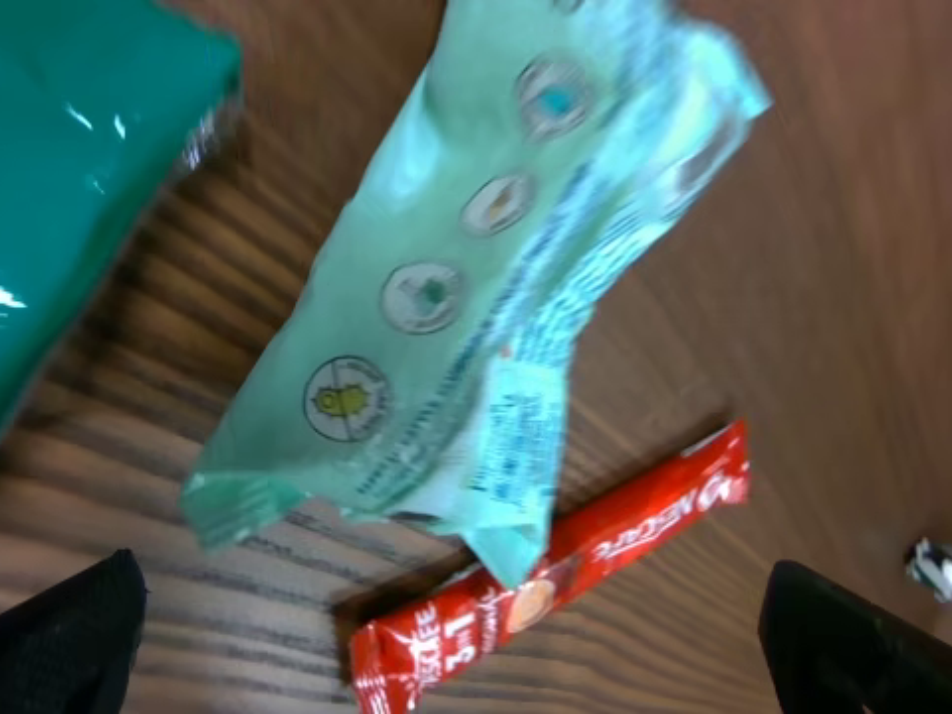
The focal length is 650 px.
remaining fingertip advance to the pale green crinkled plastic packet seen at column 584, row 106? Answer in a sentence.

The fingertips would come level with the pale green crinkled plastic packet seen at column 584, row 106 after a forward move of 1.3 in.

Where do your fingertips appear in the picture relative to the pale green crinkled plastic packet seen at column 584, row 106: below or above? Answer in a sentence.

In the picture, the fingertips are below the pale green crinkled plastic packet seen at column 584, row 106.

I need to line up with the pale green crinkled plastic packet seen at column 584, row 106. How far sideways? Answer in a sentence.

Taken left-right from the claw, the pale green crinkled plastic packet seen at column 584, row 106 is located 0.8 in to the right.

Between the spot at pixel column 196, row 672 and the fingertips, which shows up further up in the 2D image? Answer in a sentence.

In the 2D image, the fingertips appear further up.

